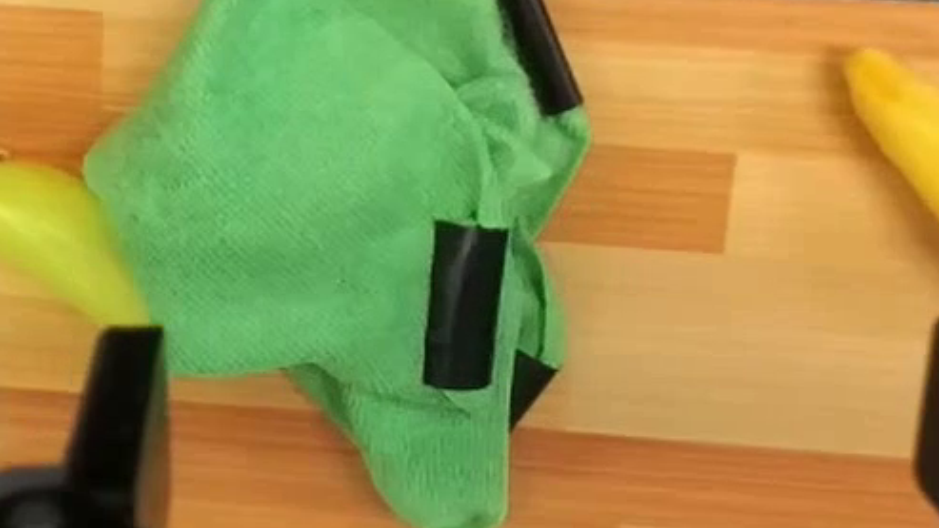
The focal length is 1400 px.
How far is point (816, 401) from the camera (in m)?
0.417
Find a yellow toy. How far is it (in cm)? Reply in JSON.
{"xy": [35, 222], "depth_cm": 41.0}
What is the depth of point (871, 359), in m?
0.412
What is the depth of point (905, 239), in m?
0.403
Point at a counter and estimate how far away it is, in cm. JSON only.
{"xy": [776, 504], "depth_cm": 42.6}
